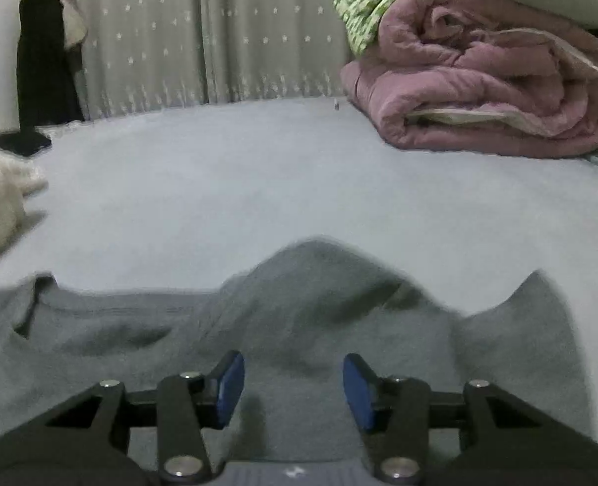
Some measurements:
Which lies at the greater depth: point [240, 14] or point [37, 296]?
Point [240, 14]
Given point [170, 395] and point [1, 416], return the one farther from the camera.
Point [1, 416]
How far away does point [110, 285] sit from the point where this was shot (centimetres)?
24.0 centimetres
Tell me the distance from the camera to point [154, 200]. Measure in centimetres.
38.4 centimetres
